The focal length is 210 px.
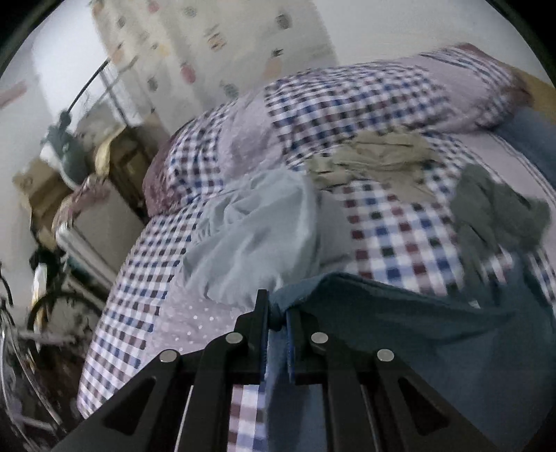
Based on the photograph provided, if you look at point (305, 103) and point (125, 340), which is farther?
point (305, 103)

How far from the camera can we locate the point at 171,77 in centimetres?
84.9

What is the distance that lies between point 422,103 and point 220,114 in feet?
2.64

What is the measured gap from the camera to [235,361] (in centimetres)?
6.9

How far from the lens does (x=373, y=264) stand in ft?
1.14

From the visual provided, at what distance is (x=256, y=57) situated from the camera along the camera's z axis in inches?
30.95

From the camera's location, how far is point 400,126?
0.53 meters

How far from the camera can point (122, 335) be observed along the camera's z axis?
15.93 inches

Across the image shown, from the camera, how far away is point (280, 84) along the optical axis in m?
0.66

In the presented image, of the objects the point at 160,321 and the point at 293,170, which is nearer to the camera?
the point at 160,321

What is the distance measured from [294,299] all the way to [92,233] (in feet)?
3.74

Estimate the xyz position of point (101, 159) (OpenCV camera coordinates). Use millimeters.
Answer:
(-973, -465, 849)

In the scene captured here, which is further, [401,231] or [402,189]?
[402,189]

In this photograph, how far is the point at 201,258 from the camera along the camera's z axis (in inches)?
15.03

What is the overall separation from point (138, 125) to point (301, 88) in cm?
109.4

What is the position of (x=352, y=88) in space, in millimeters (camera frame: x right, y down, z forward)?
(256, -500, 534)

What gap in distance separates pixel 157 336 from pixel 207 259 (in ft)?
0.72

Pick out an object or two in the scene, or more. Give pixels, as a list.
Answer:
- cloth (417, 334)
